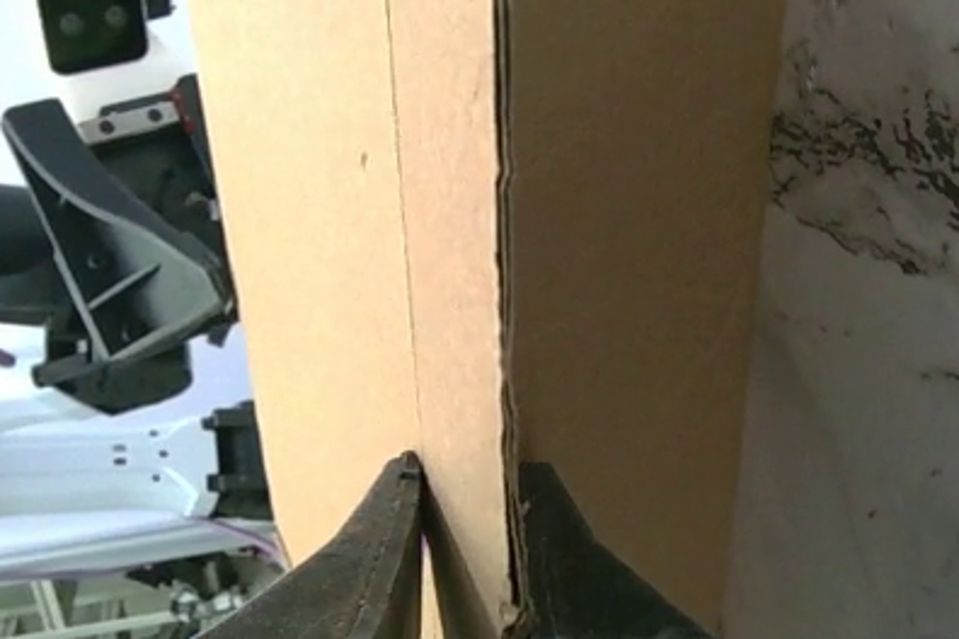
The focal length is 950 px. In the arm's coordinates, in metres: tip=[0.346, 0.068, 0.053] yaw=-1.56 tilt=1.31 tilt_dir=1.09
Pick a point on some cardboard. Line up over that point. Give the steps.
Cardboard: pixel (483, 8)
Where the gripper would land: (638, 455)
Offset right in the image ≈ 0.032 m (measured parallel to the ground, though from here the point appears left of the landing spot)
Offset up in the image ≈ 0.071 m
Image right, in the arm's axes = (cos(yaw), sin(yaw)) = (cos(-1.56), sin(-1.56)) = (0.011, -1.000)
Image up, in the arm's axes = (-sin(yaw), cos(yaw)) = (1.000, 0.011)
Move = offset right · image right + offset up · image up = 0.032 · (0.011, -1.000) + 0.071 · (1.000, 0.011) = (0.071, -0.031) m
Target = tip + move = (0.346, 0.068) + (0.071, -0.031) = (0.417, 0.037) m
Distance to move = √(0.071² + (-0.031)²) = 0.077 m
Already lined up (within 0.02 m)? 0.077 ≥ 0.02, so no
